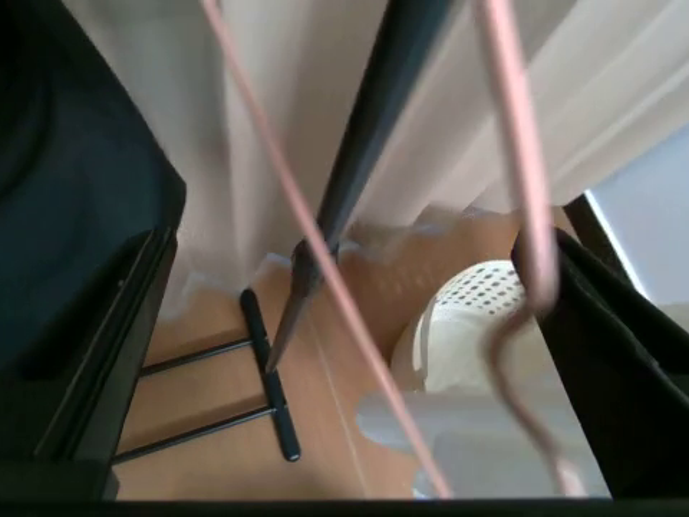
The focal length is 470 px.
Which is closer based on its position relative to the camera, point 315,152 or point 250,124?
point 250,124

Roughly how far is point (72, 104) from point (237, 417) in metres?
0.91

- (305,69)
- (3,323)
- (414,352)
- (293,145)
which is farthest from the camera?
(414,352)

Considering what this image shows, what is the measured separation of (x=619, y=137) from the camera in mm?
1033

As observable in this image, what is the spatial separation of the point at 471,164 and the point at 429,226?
369mm

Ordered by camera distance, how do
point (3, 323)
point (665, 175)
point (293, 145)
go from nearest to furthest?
1. point (3, 323)
2. point (293, 145)
3. point (665, 175)

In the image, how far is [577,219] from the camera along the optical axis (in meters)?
1.38

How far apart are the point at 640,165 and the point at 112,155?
119.4cm

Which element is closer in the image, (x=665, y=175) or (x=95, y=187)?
(x=95, y=187)

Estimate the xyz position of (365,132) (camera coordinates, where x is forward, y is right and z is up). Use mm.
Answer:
(228, 10, 60)

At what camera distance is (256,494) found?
3.429 ft

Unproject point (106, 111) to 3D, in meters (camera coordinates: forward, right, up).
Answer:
(0.368, -0.193, 0.120)

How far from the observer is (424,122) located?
77.5 cm

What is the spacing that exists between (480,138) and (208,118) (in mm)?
527

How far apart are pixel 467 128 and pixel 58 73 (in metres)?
0.63

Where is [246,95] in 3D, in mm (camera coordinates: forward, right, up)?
(532, -113, 187)

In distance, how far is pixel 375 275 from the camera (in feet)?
4.27

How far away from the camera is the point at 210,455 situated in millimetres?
1062

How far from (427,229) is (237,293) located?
56.3 cm

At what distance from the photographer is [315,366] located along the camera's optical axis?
1.19 metres

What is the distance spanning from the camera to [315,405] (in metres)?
1.15

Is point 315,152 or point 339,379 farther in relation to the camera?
point 339,379

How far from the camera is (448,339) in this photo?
1.23m
